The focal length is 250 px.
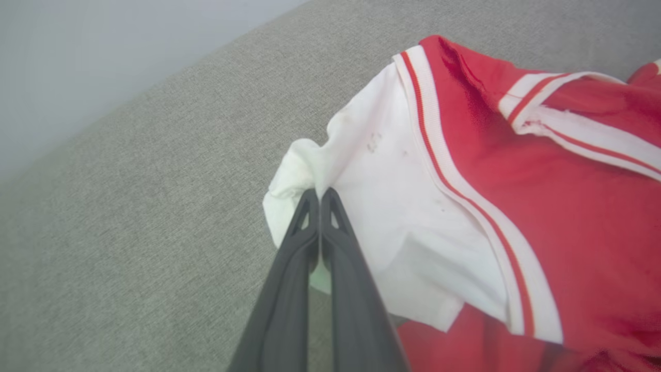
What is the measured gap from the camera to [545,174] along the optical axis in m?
0.137

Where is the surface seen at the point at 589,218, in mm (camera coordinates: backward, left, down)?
(-125, -136, 21)

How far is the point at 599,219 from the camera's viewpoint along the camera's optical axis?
12.4 centimetres

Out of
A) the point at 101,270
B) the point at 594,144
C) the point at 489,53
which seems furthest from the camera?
the point at 489,53

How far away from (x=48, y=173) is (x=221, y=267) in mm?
195

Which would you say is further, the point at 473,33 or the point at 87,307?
the point at 473,33

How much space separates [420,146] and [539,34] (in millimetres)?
196

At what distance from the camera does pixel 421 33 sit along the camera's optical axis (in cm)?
22.7

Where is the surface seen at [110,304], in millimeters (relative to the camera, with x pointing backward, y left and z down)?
(-148, 133, 77)

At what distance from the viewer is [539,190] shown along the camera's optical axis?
134 millimetres

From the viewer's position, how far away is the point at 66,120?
1.091ft

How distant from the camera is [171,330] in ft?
0.455

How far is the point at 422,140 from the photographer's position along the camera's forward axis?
14.2cm

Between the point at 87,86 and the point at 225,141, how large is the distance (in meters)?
0.291

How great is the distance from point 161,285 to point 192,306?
2.5 cm

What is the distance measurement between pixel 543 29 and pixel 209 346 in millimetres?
360

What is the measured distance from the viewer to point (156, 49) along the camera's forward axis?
34.7 centimetres

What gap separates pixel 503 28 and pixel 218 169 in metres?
0.278

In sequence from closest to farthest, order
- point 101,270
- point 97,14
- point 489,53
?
point 101,270 < point 489,53 < point 97,14

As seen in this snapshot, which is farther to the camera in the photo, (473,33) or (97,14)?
(97,14)

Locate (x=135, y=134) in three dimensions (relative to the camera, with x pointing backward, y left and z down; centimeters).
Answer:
(-21.3, 16.6, -3.8)

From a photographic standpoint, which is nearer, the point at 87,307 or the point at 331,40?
the point at 87,307

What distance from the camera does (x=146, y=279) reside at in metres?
0.152
